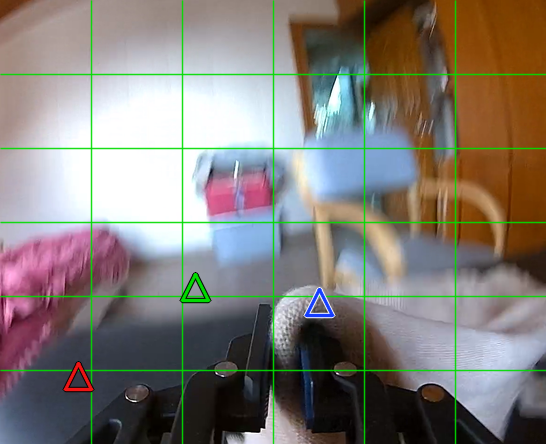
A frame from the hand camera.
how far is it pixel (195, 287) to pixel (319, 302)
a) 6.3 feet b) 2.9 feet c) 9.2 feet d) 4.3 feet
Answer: a
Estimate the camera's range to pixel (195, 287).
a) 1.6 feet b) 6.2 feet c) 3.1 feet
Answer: b
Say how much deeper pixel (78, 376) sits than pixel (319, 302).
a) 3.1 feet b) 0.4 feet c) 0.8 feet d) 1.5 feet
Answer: c
